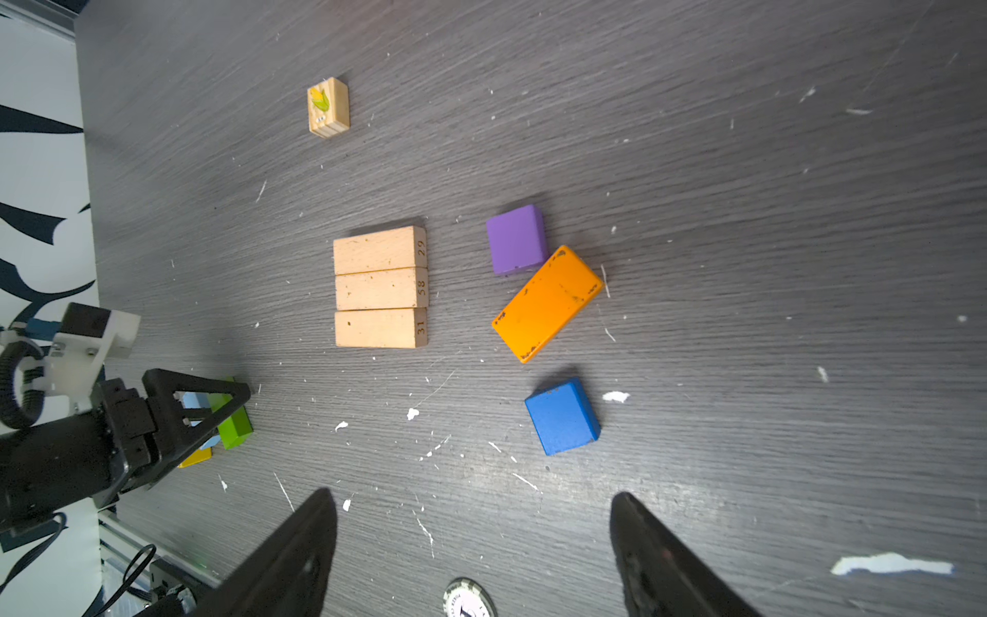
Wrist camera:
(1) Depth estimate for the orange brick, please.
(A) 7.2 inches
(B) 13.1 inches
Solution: A
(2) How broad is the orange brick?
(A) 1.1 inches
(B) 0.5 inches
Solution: A
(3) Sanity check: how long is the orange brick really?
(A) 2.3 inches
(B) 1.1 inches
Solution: A
